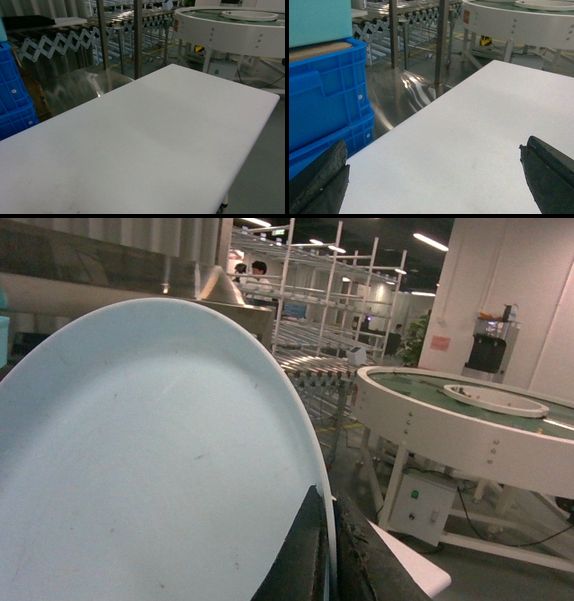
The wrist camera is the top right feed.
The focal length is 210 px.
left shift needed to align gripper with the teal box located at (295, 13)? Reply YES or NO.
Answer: YES.
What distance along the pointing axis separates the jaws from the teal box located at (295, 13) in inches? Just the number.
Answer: 12.8
